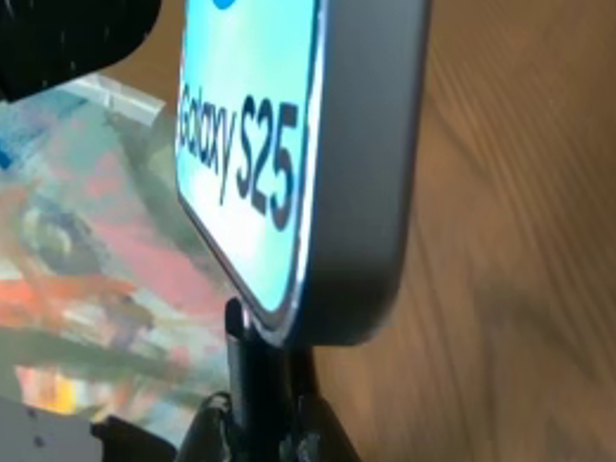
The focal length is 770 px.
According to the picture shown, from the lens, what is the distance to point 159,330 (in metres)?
1.138

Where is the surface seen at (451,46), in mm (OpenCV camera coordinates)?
(103, -135, 563)

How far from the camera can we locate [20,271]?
1.044m

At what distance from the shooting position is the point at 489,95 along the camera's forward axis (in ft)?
1.647

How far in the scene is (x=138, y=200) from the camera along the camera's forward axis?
0.994 m

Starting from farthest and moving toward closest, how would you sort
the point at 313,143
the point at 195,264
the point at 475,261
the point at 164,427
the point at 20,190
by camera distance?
the point at 164,427 > the point at 195,264 > the point at 20,190 > the point at 475,261 > the point at 313,143

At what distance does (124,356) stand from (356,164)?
1.168 meters

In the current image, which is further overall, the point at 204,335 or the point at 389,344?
the point at 204,335

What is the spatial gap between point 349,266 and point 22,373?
1.218 meters

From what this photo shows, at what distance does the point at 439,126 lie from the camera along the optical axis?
1.779 feet

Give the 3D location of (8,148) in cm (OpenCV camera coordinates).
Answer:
(-37.3, -10.2, 92.1)

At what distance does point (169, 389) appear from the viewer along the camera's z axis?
121.6cm

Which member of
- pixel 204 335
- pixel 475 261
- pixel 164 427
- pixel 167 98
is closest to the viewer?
pixel 475 261

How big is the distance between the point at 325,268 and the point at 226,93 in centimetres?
3.0

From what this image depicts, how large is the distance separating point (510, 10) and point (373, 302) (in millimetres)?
504

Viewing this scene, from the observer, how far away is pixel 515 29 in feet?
1.641

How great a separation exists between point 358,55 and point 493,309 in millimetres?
399

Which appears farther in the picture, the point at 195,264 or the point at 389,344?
the point at 195,264

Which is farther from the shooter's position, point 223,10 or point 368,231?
point 223,10

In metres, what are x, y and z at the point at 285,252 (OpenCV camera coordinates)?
(-0.002, 0.001, 0.051)

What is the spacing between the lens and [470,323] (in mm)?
441

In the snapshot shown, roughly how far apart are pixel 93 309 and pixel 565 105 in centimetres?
82.4

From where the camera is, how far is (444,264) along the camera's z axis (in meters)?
0.482
